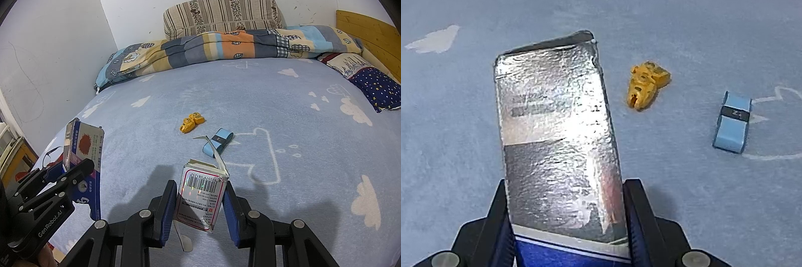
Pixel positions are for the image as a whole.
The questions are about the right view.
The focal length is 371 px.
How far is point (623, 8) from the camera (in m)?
0.506
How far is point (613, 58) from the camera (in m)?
0.400
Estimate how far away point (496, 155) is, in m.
0.297
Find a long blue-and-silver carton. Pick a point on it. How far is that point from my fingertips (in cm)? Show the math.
Where the fingertips would meet: at (570, 191), depth ≈ 13.1 cm
Long blue-and-silver carton: at (558, 151), depth ≈ 10.2 cm
Ahead = object depth − fingertip depth = 10.2 − 13.1 = -2.9 cm
Right of the fingertips ≈ -0.3 cm
Down from the fingertips ≈ -1.9 cm
Total distance = √(ahead² + right² + down²) = √((-2.9)² + (-0.3)² + (-1.9)²) = 3.5 cm
